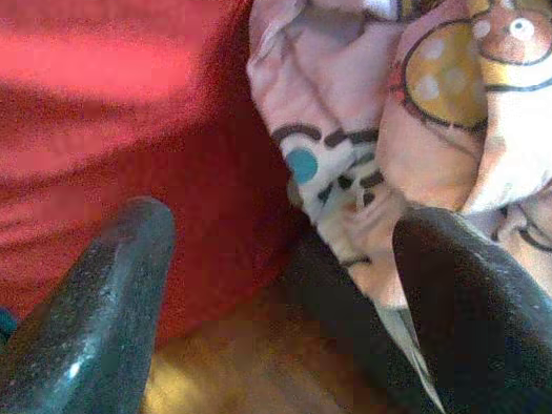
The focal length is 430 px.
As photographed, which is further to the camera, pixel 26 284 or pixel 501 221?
pixel 26 284

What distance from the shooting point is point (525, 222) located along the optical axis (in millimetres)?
276

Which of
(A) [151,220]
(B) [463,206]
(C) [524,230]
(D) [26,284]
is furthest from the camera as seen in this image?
(D) [26,284]

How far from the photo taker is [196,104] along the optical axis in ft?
0.978

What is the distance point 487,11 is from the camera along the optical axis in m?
0.222

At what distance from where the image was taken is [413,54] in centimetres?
25.3

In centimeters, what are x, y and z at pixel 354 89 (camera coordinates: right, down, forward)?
(5.1, -7.7, 28.0)

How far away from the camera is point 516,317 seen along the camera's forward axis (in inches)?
2.55

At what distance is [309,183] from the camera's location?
0.985 ft

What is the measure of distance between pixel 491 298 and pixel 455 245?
1.5 centimetres

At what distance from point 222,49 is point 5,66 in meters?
0.156

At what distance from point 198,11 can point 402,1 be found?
0.437 ft

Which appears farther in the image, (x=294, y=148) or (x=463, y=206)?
(x=294, y=148)

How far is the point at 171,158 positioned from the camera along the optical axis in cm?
32.0

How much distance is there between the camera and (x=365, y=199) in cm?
31.4

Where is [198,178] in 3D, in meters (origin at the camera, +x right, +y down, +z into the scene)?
(-0.068, -0.025, 0.365)

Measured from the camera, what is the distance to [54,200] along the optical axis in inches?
10.57

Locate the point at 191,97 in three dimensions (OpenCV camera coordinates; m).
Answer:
(-0.059, -0.076, 0.289)

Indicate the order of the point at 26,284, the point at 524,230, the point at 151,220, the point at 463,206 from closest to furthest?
1. the point at 151,220
2. the point at 463,206
3. the point at 524,230
4. the point at 26,284

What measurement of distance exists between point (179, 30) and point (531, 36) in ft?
0.609

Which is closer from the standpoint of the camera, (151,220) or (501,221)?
(151,220)

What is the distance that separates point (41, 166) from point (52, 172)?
1.1cm

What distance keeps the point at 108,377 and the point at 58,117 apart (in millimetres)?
179
